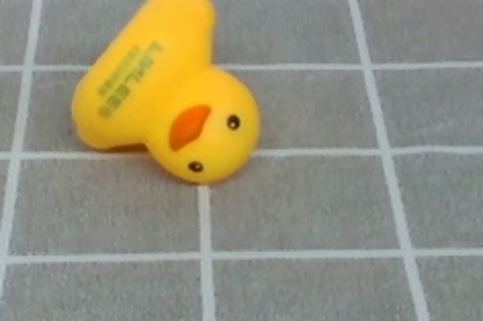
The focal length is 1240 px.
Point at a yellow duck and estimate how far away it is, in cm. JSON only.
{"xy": [156, 93], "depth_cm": 30.7}
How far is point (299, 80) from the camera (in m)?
0.36
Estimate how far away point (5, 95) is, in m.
0.35
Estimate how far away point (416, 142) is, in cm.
33.6
